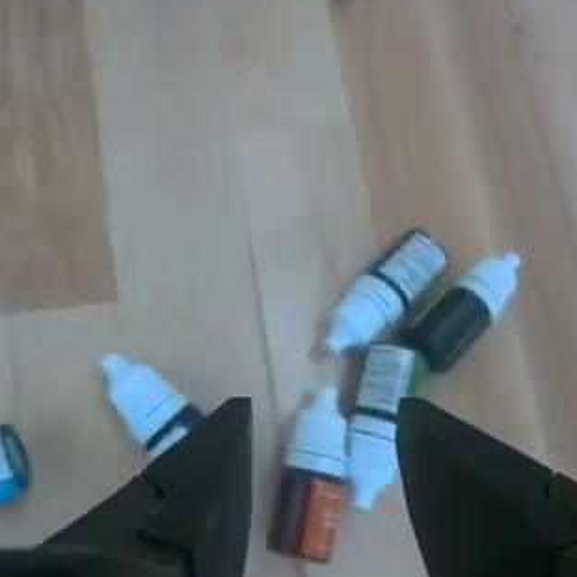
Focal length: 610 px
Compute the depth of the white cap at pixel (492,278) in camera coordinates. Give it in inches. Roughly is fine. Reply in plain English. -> Relative to the camera, the white cap at pixel (492,278) sits at a depth of 8 inches.
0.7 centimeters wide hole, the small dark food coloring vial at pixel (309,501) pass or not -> No
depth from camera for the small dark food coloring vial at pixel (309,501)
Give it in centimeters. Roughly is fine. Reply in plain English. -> Along the camera's viewing axis, the small dark food coloring vial at pixel (309,501) is 16 centimeters out.
